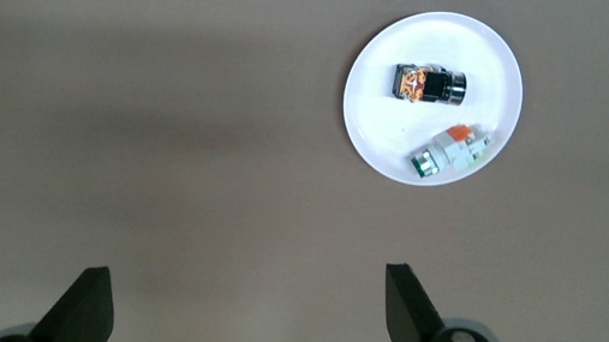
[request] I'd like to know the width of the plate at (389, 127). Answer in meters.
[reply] 0.185
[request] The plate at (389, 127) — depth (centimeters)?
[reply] 50.0
